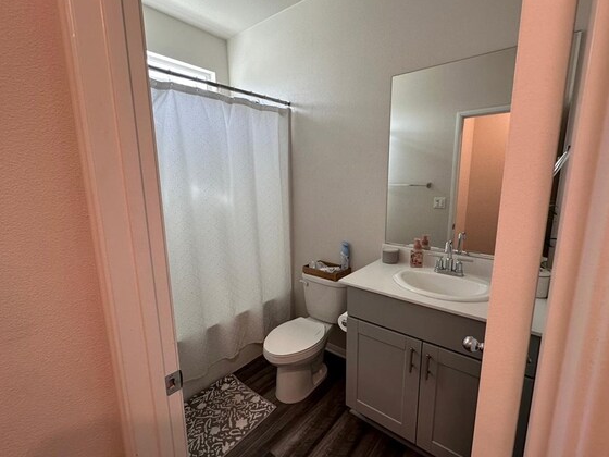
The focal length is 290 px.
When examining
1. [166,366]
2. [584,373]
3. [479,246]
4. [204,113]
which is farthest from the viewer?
[204,113]

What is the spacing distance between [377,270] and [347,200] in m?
0.57

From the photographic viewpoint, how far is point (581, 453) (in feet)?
1.01

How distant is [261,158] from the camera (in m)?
2.14

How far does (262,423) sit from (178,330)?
0.74 metres

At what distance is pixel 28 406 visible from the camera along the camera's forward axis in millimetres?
535

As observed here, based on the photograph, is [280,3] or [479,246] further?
[280,3]

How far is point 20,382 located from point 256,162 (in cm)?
176

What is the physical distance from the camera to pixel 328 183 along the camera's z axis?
2117mm

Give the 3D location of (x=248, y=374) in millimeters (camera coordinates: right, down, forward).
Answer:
(-407, 1073, 2159)

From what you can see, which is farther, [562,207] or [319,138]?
[319,138]

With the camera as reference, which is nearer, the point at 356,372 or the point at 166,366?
the point at 166,366

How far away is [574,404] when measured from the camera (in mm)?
305

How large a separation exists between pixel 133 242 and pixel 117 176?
124 mm

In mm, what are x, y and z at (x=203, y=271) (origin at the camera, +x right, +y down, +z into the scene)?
(-646, 277, 1914)

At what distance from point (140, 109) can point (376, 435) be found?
1.84 meters

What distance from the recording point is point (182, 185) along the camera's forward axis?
1.76m

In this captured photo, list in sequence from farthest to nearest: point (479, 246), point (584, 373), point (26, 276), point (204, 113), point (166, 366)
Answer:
1. point (204, 113)
2. point (479, 246)
3. point (166, 366)
4. point (26, 276)
5. point (584, 373)

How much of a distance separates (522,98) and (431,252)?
154 centimetres

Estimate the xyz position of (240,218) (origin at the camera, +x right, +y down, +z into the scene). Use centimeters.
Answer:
(-44, -7, 207)

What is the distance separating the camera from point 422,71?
1.63 m

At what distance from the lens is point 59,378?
1.85 feet

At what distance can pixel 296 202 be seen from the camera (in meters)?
2.37
